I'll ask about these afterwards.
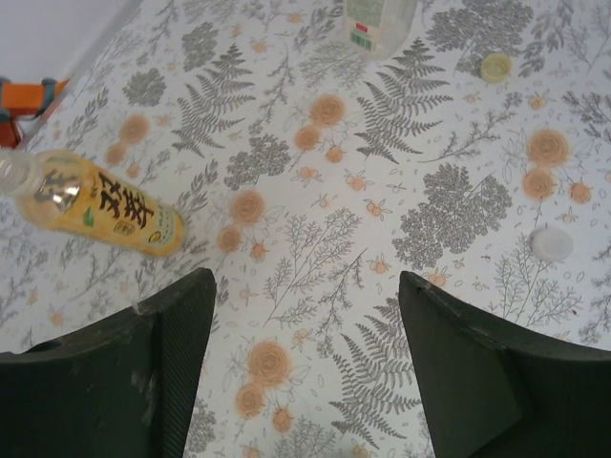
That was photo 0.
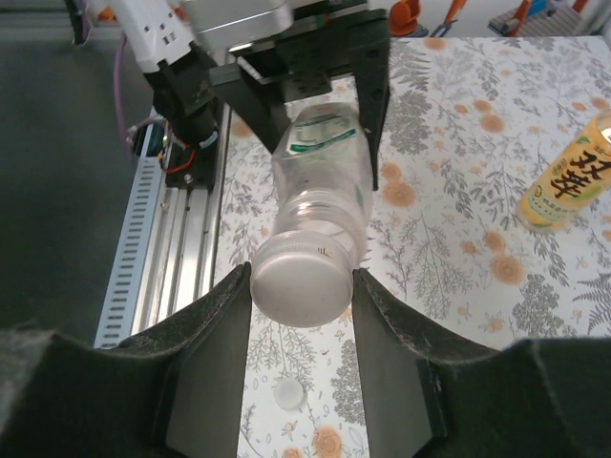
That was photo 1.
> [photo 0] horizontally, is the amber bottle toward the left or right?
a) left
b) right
a)
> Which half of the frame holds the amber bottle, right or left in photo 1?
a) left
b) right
b)
